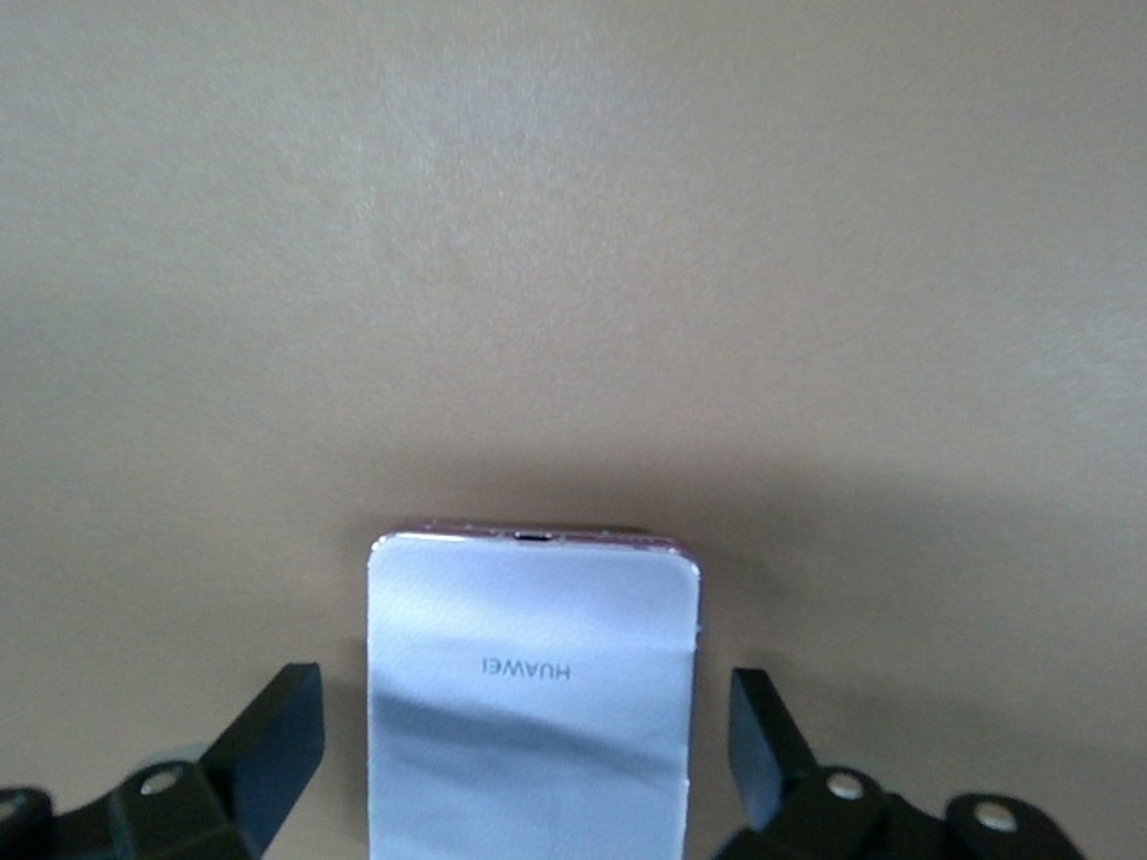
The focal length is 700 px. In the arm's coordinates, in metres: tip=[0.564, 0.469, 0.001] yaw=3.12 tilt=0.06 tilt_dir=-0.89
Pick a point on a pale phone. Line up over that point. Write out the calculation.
Pale phone: at (531, 653)
Spot straight below the gripper: (532, 685)
Gap right in the image ≈ 0.002 m
Gap up in the image ≈ 0.014 m
Image right, in the arm's axes = (cos(yaw), sin(yaw)) = (cos(3.12), sin(3.12)) = (-1.000, 0.022)
Image up, in the arm's axes = (-sin(yaw), cos(yaw)) = (-0.022, -1.000)
Move = gap right × image right + gap up × image up = 0.002 × (-1.000, 0.022) + 0.014 × (-0.022, -1.000) = (-0.002, -0.014) m
New position = tip + move = (0.564, 0.469) + (-0.002, -0.014) = (0.562, 0.455) m
Distance to move = √((-0.002)² + (-0.014)²) = 0.014 m
Lined up before moving (within 0.02 m)? 0.014 < 0.02, so yes
